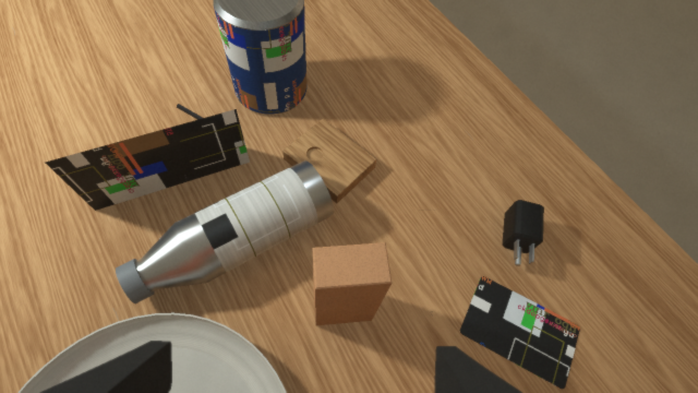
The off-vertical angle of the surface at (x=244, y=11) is 90 deg.
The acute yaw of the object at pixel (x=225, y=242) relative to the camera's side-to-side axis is 32 deg.
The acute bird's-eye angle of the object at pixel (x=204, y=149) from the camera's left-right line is 24 deg.
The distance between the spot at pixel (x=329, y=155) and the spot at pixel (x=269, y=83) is 3 in.
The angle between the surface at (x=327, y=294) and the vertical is 0 deg.
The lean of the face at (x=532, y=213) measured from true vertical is 90 deg.
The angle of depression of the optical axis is 61 deg.
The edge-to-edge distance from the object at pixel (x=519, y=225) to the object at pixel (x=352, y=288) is 5 in.
